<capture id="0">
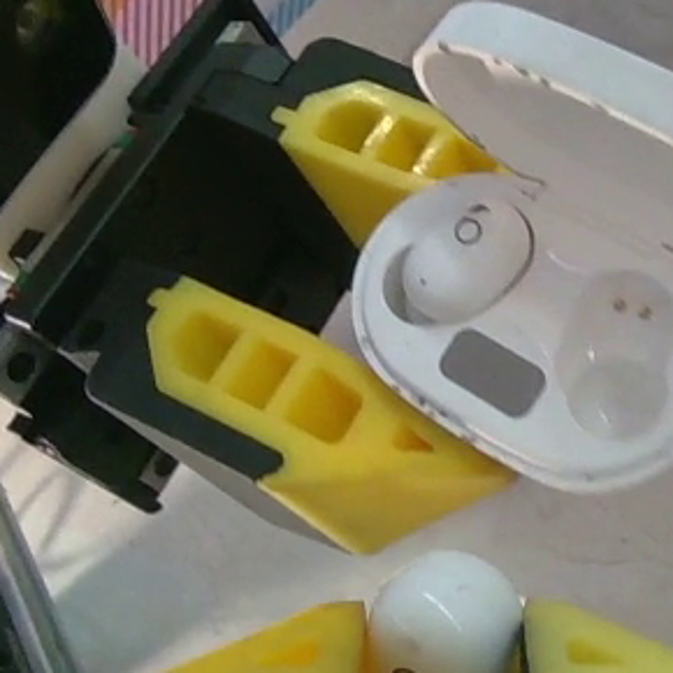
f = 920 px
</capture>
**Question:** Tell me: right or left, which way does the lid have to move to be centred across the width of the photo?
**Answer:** Left.

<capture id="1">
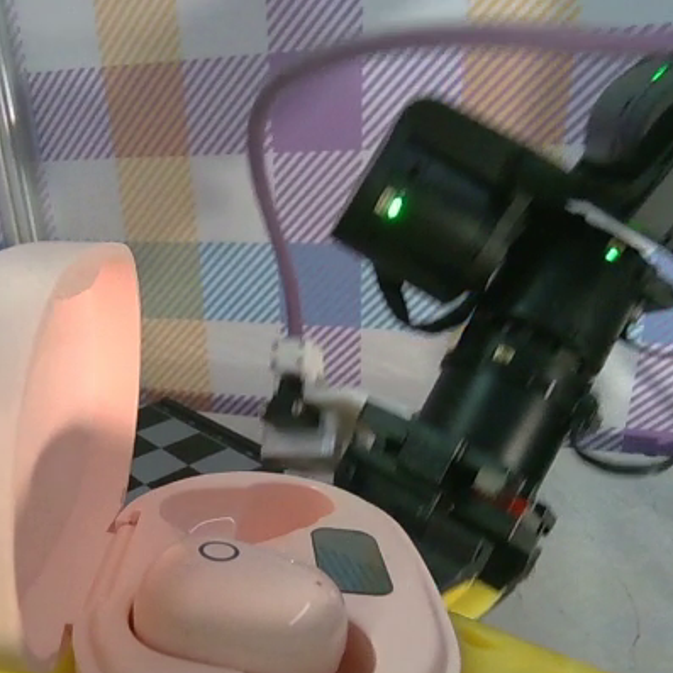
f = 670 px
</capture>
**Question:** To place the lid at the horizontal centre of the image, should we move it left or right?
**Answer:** Right.

